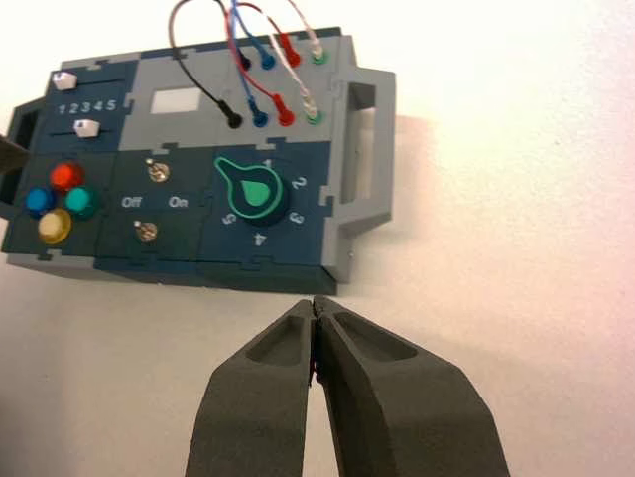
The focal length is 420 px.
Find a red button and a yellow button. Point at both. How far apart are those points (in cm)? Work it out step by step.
Red button: at (67, 173), depth ≈ 37.9 cm
Yellow button: at (56, 221), depth ≈ 36.8 cm
Gap across the image ≈ 4.4 cm
Depth gap = 37.9 - 36.8 = 1.1 cm
Total distance = sqrt(gap across the image^2 + depth gap^2) = sqrt(4.4^2 + 1.1^2) = 4.5 cm
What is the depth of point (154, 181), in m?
0.359
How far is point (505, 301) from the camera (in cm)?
33.7
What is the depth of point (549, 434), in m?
0.304
